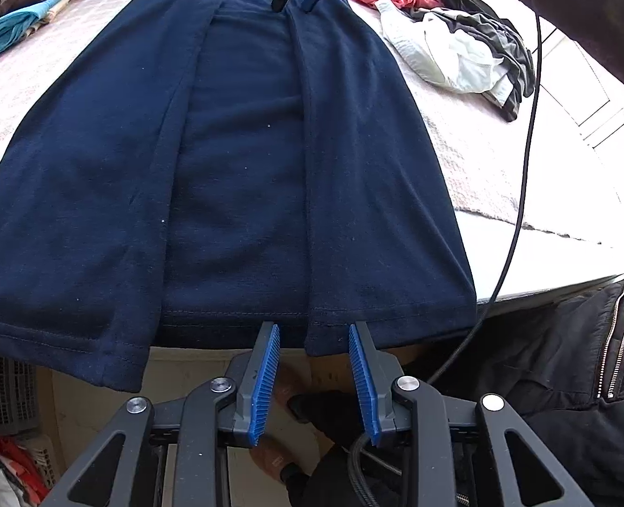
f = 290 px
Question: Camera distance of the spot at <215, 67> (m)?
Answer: Approx. 0.171 m.

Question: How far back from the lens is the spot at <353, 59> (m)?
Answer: Approx. 0.208 m.

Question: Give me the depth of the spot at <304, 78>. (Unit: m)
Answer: Approx. 0.181 m.

